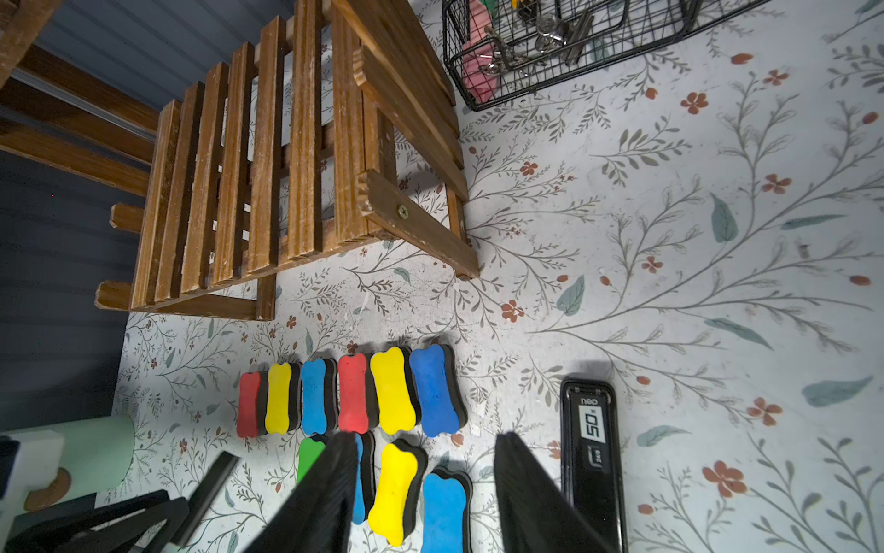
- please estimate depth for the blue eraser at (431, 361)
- I'd estimate 28.2 cm.
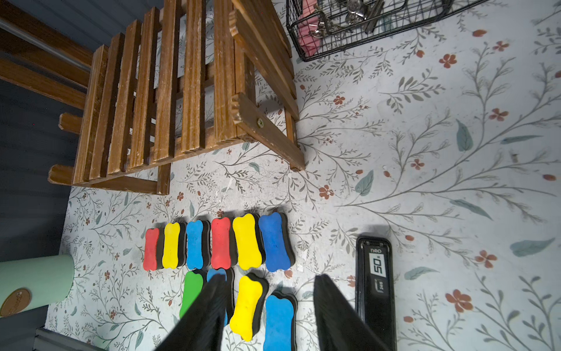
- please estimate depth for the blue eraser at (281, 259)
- I'd estimate 26.2 cm.
